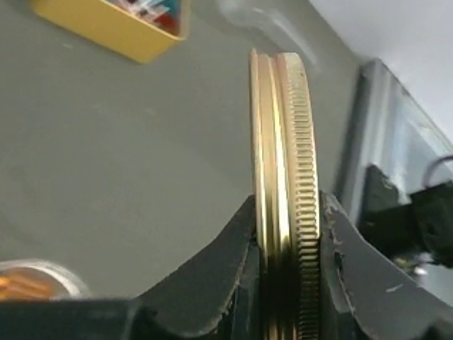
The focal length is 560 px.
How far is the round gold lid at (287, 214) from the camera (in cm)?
10.8
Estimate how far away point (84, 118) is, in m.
0.431
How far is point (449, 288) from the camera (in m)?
0.775
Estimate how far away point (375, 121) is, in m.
0.789
